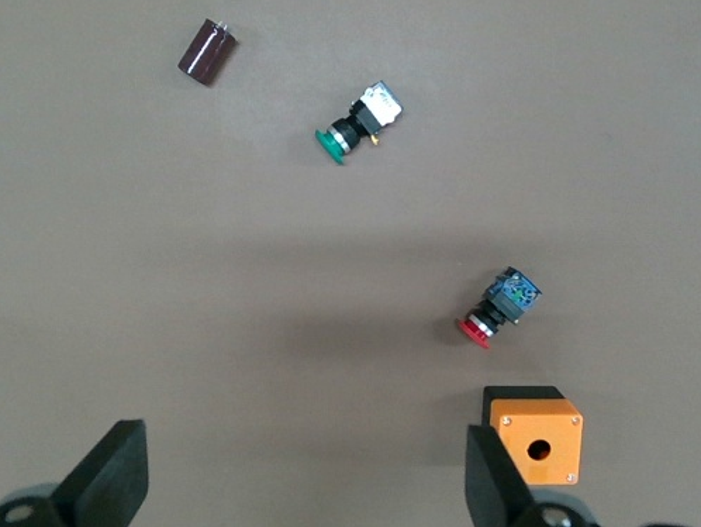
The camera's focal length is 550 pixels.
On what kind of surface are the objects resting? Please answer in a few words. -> A plain grey surface
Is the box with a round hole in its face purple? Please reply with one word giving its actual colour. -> Orange
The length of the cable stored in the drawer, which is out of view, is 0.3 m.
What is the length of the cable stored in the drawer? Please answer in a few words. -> 0.3 m
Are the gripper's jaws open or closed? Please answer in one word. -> Open
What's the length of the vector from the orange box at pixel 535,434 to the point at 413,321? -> 6.0 inches
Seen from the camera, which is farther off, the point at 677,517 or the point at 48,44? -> the point at 677,517
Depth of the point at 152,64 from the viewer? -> 19.6 inches
